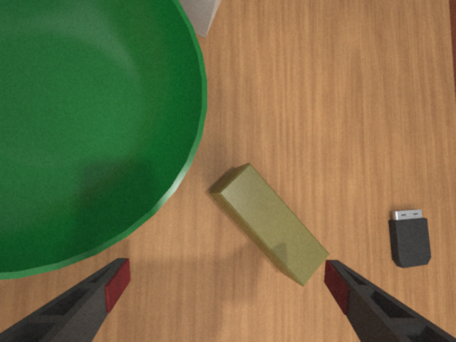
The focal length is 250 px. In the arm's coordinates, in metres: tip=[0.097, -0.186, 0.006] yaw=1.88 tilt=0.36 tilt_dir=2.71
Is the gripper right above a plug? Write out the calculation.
Plug: pixel (409, 239)
Spot straight below the gripper: (205, 243)
Gap right in the picture: about 0.170 m
Gap up in the picture: about -0.001 m
Picture right, in the arm's axes = (cos(yaw), sin(yaw)) = (cos(1.88), sin(1.88)) = (-0.304, 0.953)
Picture up, in the arm's axes = (-sin(yaw), cos(yaw)) = (-0.953, -0.304)
Move = gap right * picture right + gap up * picture up = 0.170 * (-0.304, 0.953) + (-0.001) * (-0.953, -0.304) = (-0.051, 0.162) m
Goal = tip + move = (0.097, -0.186) + (-0.051, 0.162) = (0.046, -0.024) m
Length of the move = sqrt((-0.051)^2 + 0.162^2) = 0.170 m
Lined up (within 0.02 m)? 0.170 >= 0.02, so no
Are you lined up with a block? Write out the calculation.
Block: pixel (270, 223)
Spot straight below the gripper: (205, 243)
Gap right in the picture: about 0.034 m
Gap up in the picture: about 0.018 m
Picture right, in the arm's axes = (cos(yaw), sin(yaw)) = (cos(1.88), sin(1.88)) = (-0.304, 0.953)
Picture up, in the arm's axes = (-sin(yaw), cos(yaw)) = (-0.953, -0.304)
Move = gap right * picture right + gap up * picture up = 0.034 * (-0.304, 0.953) + 0.018 * (-0.953, -0.304) = (-0.027, 0.027) m
Goal = tip + move = (0.097, -0.186) + (-0.027, 0.027) = (0.070, -0.159) m
Length of the move = sqrt((-0.027)^2 + 0.027^2) = 0.038 m
Lined up (within 0.02 m)? 0.038 >= 0.02, so no
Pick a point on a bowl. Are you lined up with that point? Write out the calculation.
Bowl: pixel (92, 123)
Spot straight below the gripper: (205, 243)
Gap right in the picture: about -0.076 m
Gap up in the picture: about 0.079 m
Picture right, in the arm's axes = (cos(yaw), sin(yaw)) = (cos(1.88), sin(1.88)) = (-0.304, 0.953)
Picture up, in the arm's axes = (-sin(yaw), cos(yaw)) = (-0.953, -0.304)
Move = gap right * picture right + gap up * picture up = -0.076 * (-0.304, 0.953) + 0.079 * (-0.953, -0.304) = (-0.052, -0.096) m
Goal = tip + move = (0.097, -0.186) + (-0.052, -0.096) = (0.045, -0.282) m
Length of the move = sqrt((-0.052)^2 + (-0.096)^2) = 0.109 m
Lined up (within 0.02 m)? 0.109 >= 0.02, so no
